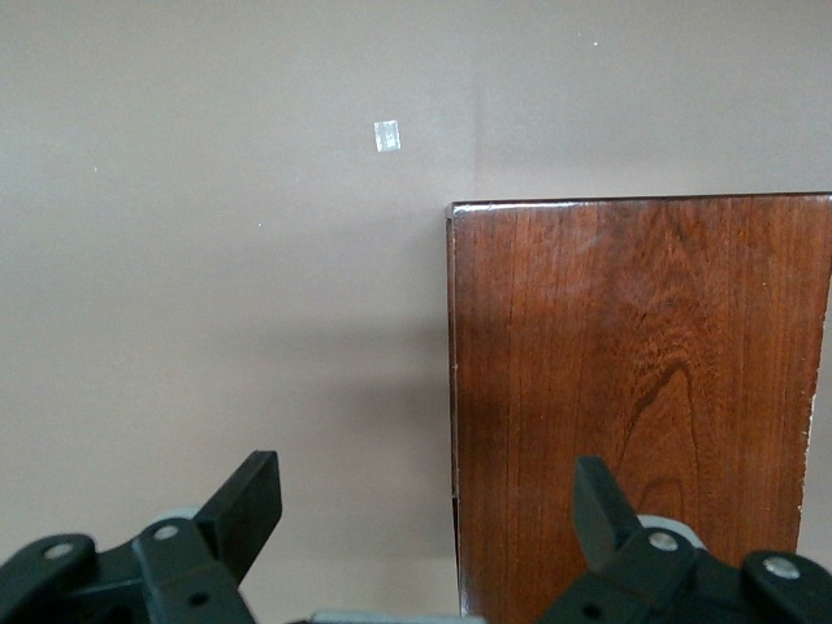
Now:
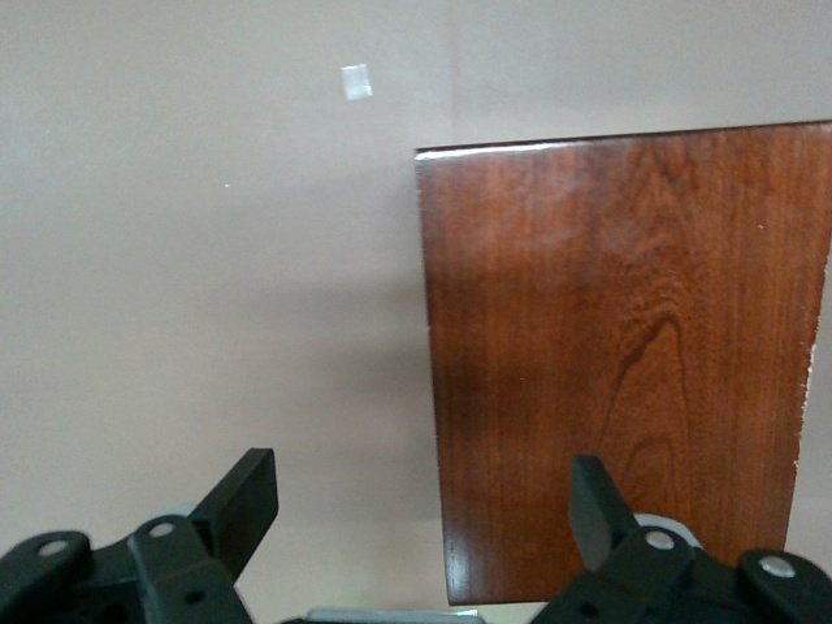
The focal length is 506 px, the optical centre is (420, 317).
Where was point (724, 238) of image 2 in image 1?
[731, 293]
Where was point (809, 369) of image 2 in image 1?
[810, 418]
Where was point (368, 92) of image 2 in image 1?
[398, 146]
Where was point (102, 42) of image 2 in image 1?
[155, 91]
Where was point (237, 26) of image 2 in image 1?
[280, 82]
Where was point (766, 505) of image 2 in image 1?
[772, 549]
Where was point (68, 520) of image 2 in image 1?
hidden
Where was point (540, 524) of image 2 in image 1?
[554, 560]
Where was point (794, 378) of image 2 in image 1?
[797, 426]
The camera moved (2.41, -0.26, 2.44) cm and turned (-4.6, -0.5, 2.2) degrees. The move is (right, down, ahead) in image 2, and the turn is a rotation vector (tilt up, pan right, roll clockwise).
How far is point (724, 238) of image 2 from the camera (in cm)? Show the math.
In image 1: (731, 293)
Lens distortion: small
With the camera's turn undone = (731, 293) rotated by (4.6, 0.5, -2.2) degrees = (738, 240)
Shift in x = 738 − 724 = 14 px
Pixels from centre = 738 − 420 = 318 px
Depth = (focal length × move right − pixels from centre × move ahead) / shift = (506 × 2.41 − 318 × 2.44) / 14 = (1219.46 − 775.92) / 14 = 443.54 / 14 = 31.7 cm
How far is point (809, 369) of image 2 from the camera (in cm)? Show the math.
In image 1: (810, 418)
Lens distortion: small
With the camera's turn undone = (810, 418) rotated by (4.6, 0.5, -2.2) degrees = (815, 362)
Shift in y = 362 − 369 = -7 px, too small to triangulate
Depth ≈ 33.6 cm
